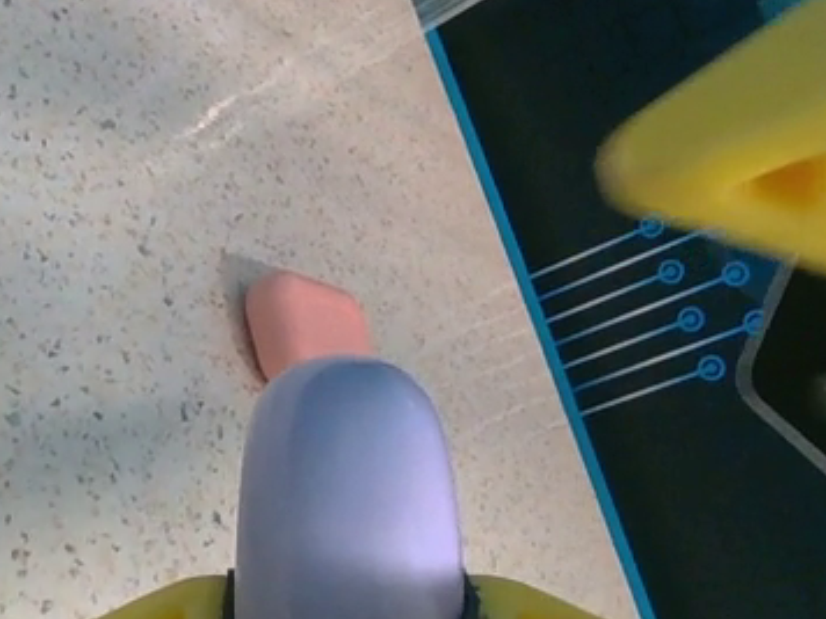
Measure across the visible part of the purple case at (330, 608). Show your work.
Real size ≈ 1.9 cm
Edges: (235, 608), (462, 608)
Apparent size = 462 - 235 = 227 px
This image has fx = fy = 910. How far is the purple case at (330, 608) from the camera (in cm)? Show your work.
Distance from the camera = focal length · real size / apparent size = 910 · 1.9 / 227 = 7.6 cm
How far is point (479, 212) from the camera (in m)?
0.62
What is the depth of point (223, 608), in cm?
8.1
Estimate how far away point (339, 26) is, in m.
0.52
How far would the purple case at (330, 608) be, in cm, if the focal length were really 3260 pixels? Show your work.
Distance from the camera = focal length · real size / apparent size = 3260 · 1.9 / 227 = 27.3 cm
